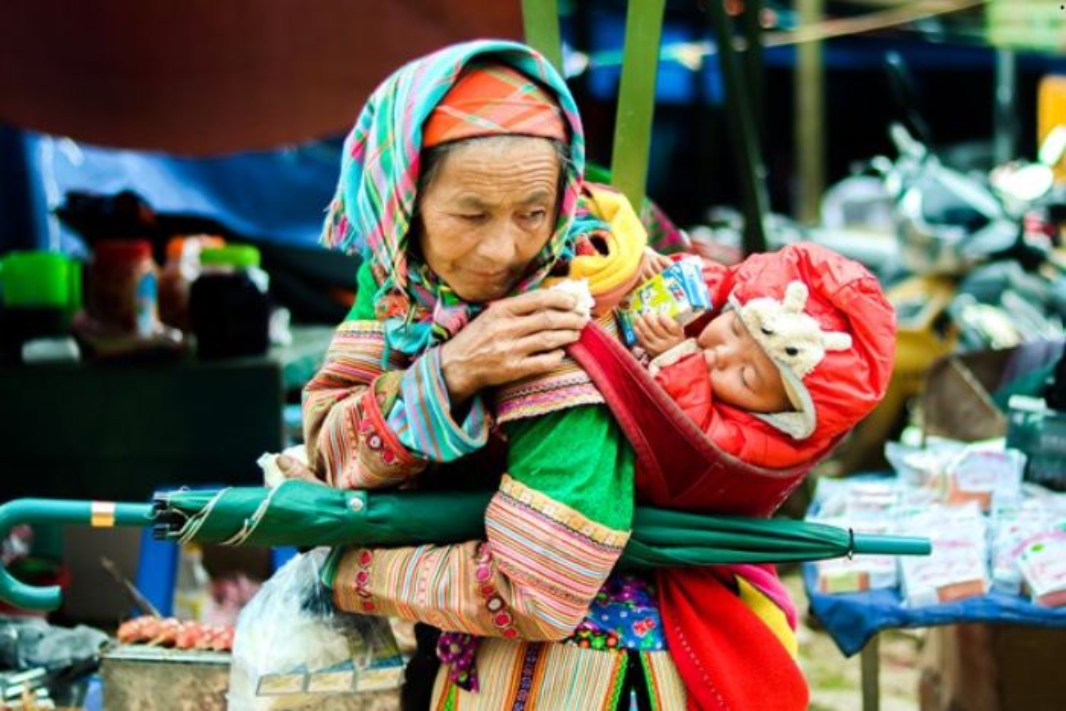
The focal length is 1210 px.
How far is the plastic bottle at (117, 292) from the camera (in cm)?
405.5
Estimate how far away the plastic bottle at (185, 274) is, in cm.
432.8
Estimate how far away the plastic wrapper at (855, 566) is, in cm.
277.5
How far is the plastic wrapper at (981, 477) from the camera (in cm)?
306.6
